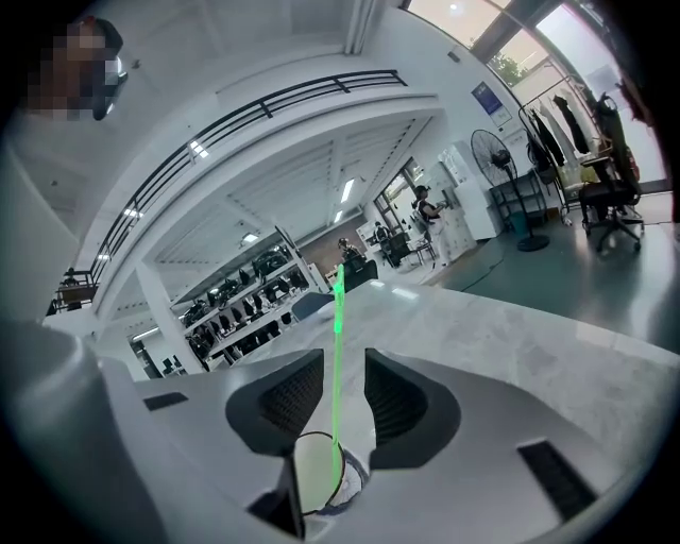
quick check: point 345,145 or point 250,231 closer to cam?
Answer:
Point 345,145
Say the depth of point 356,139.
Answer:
~2.41 metres
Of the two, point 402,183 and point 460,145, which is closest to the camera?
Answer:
Point 460,145
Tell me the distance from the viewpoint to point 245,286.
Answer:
~2.15 metres
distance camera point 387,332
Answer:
~0.38 metres
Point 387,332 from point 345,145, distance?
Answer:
~3.15 metres
